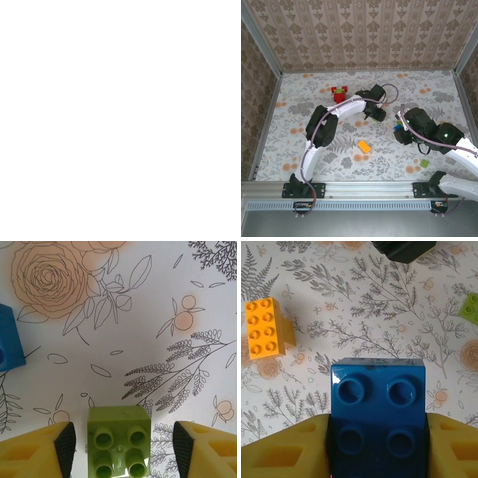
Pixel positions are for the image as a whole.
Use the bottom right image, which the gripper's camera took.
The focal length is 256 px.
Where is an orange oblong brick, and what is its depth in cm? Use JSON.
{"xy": [264, 327], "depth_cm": 27.0}
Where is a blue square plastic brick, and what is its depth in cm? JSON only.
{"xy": [379, 402], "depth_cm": 8.3}
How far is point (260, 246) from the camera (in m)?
0.356
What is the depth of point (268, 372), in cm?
31.8
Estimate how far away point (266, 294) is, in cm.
34.0
